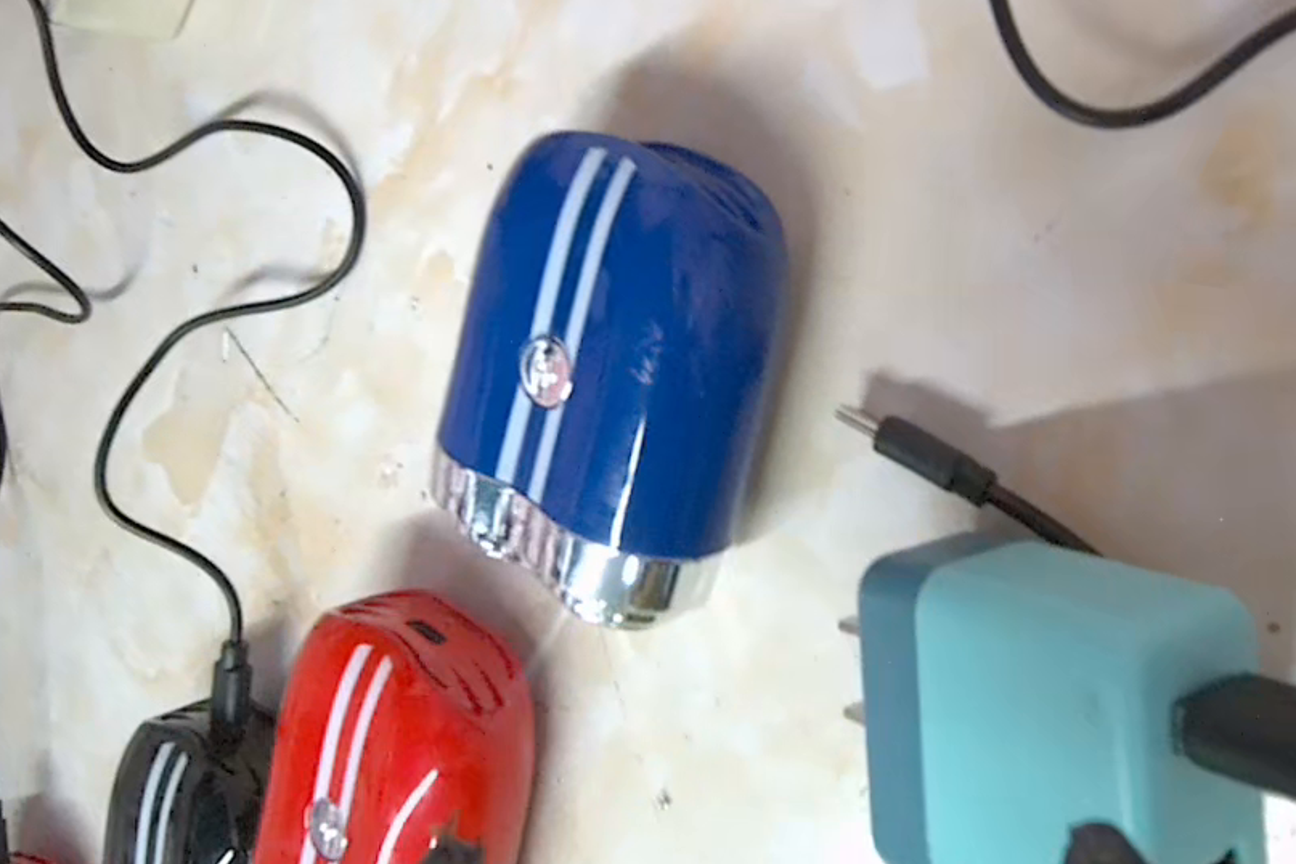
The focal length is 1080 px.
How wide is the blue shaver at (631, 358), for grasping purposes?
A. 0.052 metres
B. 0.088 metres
A.

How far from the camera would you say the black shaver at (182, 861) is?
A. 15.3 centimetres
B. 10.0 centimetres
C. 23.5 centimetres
C.

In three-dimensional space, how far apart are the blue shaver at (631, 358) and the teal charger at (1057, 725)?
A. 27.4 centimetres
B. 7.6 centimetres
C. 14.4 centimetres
B.

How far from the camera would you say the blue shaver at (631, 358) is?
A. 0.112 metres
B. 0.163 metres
B.

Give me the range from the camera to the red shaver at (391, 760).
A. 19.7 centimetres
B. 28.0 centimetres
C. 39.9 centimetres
A.

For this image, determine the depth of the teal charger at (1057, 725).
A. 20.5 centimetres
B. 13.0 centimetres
B.

